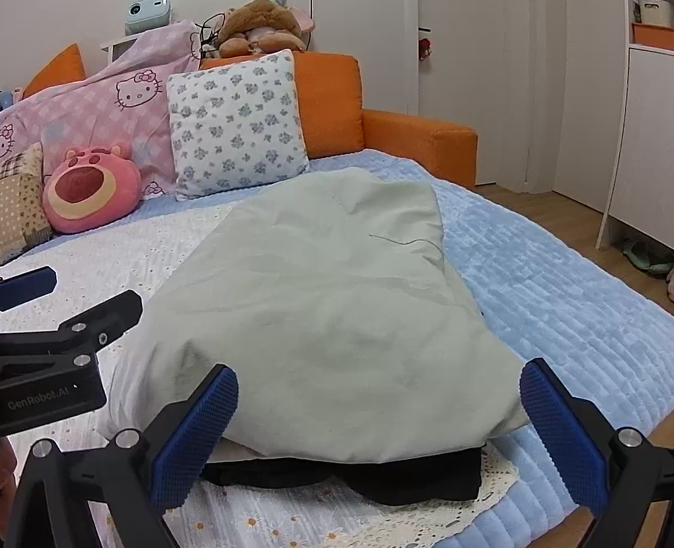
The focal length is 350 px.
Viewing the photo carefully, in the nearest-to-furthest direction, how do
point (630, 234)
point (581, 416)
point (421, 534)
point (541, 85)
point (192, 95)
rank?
point (581, 416)
point (421, 534)
point (192, 95)
point (630, 234)
point (541, 85)

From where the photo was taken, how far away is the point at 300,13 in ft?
3.667

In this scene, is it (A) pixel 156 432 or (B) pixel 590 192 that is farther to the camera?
(B) pixel 590 192

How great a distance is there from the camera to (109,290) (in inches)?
19.42

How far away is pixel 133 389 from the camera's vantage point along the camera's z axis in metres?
0.183

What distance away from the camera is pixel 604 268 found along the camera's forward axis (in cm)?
117.2

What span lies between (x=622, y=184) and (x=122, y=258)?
1.735 metres

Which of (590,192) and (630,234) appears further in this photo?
(590,192)

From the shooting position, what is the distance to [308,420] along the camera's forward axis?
0.569ft

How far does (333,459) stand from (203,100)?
98.1 centimetres

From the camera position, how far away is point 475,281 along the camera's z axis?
410 millimetres

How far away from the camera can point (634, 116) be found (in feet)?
3.032

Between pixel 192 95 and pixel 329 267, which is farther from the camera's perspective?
pixel 192 95

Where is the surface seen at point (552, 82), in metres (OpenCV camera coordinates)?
(1.272, -1.167, 1.601)

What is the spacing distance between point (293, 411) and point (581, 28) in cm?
237.3

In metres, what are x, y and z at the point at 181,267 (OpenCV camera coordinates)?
(-0.153, -0.006, 0.320)

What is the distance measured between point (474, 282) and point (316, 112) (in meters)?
0.890

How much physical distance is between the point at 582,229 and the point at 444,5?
1422 millimetres

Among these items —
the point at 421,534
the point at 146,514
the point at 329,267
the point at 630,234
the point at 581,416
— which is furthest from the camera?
the point at 630,234

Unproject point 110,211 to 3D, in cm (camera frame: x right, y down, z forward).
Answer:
(-64.5, -16.7, 83.3)

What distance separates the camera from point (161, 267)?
54.0 centimetres

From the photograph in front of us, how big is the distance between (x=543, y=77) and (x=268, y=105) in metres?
1.698

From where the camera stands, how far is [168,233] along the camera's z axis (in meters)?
0.685
